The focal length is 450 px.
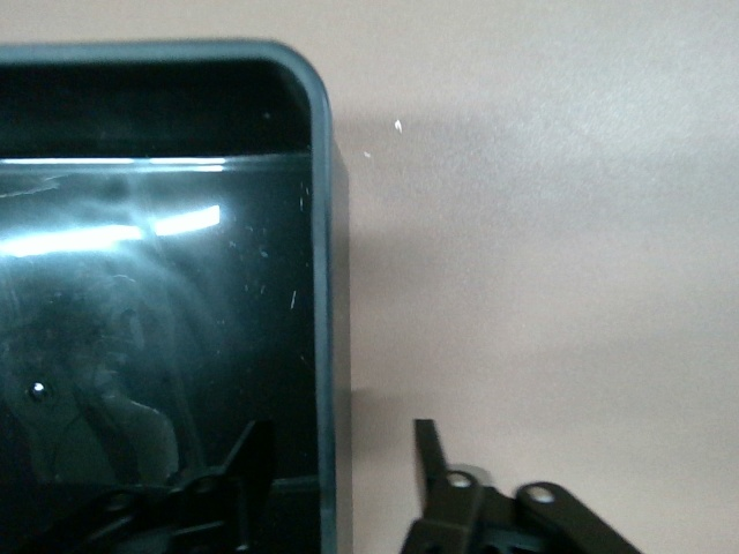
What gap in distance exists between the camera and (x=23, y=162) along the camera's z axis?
0.606 ft

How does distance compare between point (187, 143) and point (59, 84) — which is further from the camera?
point (187, 143)

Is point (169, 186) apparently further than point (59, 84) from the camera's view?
Yes

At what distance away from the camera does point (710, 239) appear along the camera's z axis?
179 mm

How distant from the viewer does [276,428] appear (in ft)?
0.660

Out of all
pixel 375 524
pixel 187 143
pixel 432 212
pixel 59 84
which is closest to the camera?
pixel 59 84

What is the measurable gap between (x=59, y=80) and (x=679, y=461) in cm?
26.0

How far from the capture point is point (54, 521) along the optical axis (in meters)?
0.211

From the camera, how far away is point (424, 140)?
0.594 feet

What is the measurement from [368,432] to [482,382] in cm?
5.6

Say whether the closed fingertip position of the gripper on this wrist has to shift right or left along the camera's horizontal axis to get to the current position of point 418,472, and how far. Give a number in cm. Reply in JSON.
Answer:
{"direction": "right", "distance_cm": 2.5}

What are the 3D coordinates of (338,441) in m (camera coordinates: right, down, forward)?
(-0.008, 0.039, 0.108)

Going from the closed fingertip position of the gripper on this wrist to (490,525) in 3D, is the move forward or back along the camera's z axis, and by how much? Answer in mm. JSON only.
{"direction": "back", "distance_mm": 60}

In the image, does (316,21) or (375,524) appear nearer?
(316,21)

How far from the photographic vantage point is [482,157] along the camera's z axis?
0.592 feet

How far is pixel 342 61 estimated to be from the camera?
7.02 inches

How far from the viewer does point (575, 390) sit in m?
0.193

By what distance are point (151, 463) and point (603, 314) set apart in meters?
0.213

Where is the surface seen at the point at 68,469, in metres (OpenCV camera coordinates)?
(-0.143, 0.090, 0.209)

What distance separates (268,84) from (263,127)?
3.9 cm

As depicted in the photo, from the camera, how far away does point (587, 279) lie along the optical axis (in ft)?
0.607

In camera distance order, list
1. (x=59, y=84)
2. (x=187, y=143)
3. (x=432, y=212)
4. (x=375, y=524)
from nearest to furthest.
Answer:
(x=59, y=84)
(x=187, y=143)
(x=432, y=212)
(x=375, y=524)

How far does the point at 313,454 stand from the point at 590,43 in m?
0.205

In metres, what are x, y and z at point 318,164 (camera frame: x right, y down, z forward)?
(-0.011, -0.023, 0.090)

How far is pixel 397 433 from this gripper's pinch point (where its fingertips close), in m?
0.046

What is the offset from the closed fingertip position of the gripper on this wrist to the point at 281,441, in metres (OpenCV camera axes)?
(-0.030, 0.014, 0.037)

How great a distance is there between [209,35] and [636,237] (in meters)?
0.190
